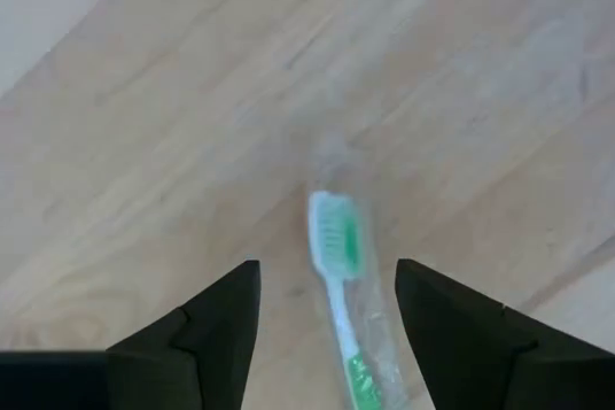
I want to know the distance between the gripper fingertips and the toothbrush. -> 3.8 cm
